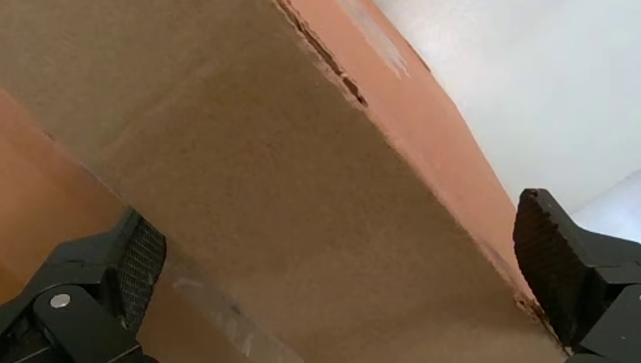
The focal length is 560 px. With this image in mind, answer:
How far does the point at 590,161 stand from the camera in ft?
1.318

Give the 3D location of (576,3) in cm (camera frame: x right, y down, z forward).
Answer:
(15.8, -11.0, 34.6)

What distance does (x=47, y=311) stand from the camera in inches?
3.99

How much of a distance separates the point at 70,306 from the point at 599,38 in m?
0.359

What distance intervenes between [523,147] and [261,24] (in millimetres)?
330

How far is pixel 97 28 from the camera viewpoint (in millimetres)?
106

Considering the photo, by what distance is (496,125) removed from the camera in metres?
0.386

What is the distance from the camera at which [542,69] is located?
14.45 inches

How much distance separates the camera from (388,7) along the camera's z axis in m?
0.345

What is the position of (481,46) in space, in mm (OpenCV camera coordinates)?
(103, -87, 359)

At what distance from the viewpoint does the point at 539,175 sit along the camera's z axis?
0.406 metres

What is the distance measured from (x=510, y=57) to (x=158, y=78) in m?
0.303

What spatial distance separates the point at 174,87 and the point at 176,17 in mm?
15

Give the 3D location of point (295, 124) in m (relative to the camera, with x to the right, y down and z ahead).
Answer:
(-0.005, -0.012, 0.114)

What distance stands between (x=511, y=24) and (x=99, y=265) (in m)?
0.311

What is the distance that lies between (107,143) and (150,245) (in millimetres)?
34

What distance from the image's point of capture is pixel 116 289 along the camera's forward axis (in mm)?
119

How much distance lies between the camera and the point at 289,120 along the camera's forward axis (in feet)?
0.374
